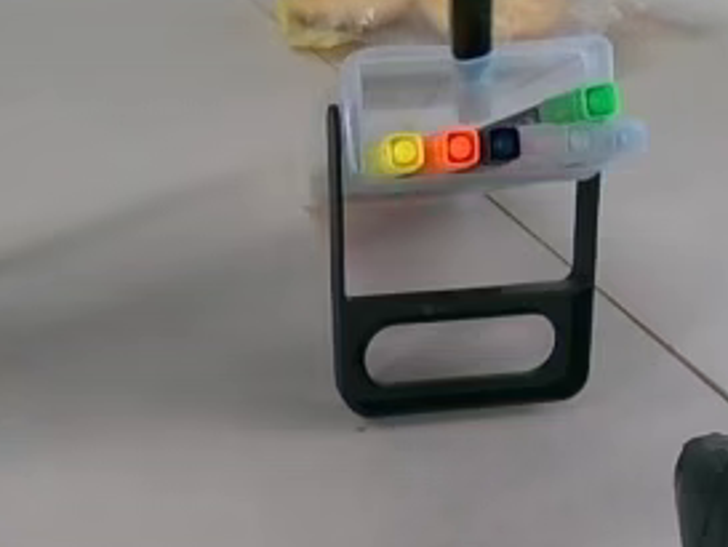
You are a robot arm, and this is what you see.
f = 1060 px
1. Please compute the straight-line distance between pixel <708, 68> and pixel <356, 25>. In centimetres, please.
15.8 cm
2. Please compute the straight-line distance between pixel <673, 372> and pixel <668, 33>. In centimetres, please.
23.9 cm
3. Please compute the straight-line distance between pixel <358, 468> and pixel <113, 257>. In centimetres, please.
12.8 cm
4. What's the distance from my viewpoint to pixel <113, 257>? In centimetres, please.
37.3 cm
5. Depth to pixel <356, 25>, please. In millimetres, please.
497 mm
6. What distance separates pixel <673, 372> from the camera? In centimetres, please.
34.4 cm
